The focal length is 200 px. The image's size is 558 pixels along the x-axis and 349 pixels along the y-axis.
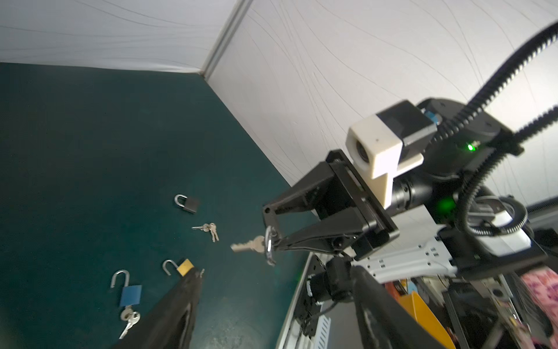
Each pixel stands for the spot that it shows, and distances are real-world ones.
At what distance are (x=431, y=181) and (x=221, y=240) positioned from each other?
40.4 cm

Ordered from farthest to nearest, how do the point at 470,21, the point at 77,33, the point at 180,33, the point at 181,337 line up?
the point at 180,33
the point at 470,21
the point at 77,33
the point at 181,337

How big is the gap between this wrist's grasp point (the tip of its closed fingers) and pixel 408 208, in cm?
19.8

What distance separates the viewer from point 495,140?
0.178 metres

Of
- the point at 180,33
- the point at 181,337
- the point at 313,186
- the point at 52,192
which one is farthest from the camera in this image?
the point at 180,33

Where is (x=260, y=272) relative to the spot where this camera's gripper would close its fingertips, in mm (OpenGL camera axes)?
(-36, -187, -377)

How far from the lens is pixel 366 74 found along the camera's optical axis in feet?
1.959

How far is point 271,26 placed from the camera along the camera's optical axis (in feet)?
2.169

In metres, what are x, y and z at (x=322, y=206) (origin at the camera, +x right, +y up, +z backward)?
(0.055, -0.043, -0.232)

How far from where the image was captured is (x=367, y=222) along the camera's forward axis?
0.557 ft

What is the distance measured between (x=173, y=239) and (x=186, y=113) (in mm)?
364

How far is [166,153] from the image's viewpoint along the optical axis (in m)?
0.476

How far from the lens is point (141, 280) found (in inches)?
12.55

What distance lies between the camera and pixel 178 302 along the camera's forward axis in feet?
0.241

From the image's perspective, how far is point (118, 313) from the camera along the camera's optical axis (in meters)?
0.282

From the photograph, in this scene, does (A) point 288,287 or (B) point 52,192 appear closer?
(B) point 52,192

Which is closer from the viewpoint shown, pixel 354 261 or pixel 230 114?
pixel 354 261

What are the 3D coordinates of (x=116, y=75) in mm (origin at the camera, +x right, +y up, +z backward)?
(-408, 219, -499)

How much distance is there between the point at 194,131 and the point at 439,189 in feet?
1.861

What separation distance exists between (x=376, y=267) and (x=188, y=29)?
798mm

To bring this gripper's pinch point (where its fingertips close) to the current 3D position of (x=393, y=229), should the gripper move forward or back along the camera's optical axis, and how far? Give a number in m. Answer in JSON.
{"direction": "forward", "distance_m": 0.078}

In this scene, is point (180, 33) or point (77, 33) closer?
point (77, 33)

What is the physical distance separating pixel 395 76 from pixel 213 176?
1.925ft

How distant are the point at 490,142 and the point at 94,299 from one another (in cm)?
50.1

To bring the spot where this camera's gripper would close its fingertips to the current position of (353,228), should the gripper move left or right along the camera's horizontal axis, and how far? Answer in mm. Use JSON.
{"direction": "right", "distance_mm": 68}

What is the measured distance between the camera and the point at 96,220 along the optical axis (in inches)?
12.63

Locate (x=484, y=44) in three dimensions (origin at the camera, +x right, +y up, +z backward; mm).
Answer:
(514, 281, -479)
